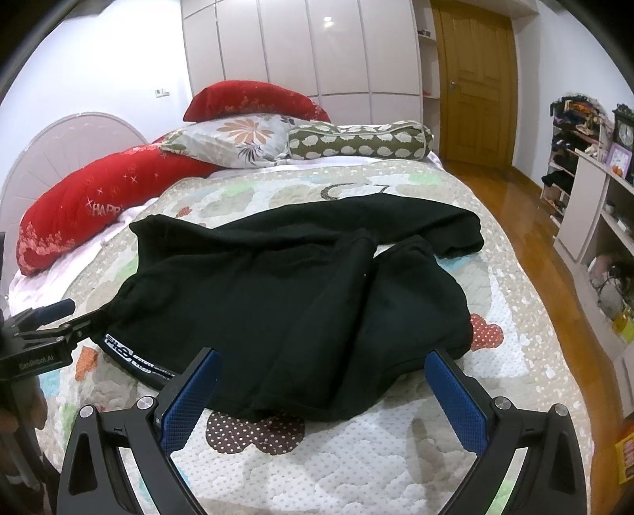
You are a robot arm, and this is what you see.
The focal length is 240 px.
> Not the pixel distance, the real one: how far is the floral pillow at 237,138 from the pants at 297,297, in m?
It comes to 0.641 meters.
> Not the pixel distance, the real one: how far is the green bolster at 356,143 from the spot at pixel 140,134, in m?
It comes to 1.789 meters.
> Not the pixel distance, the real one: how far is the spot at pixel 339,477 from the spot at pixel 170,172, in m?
It comes to 0.859 meters.
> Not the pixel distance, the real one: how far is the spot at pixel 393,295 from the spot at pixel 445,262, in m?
It comes to 0.103 meters.
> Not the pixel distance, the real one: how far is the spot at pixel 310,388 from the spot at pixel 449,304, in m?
It comes to 0.121 meters.
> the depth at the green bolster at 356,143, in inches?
23.1 inches, roughly.
